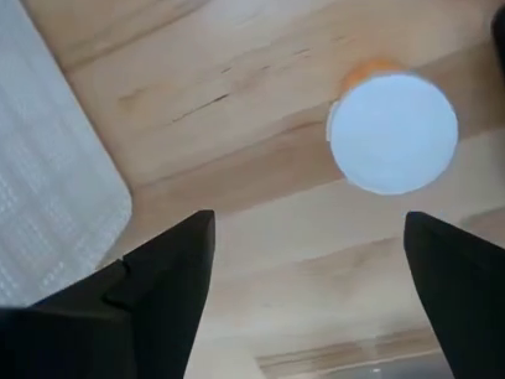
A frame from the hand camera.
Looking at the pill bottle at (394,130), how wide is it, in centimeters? 4.8 cm wide.
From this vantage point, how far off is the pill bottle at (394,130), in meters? I'd say 0.146 m.
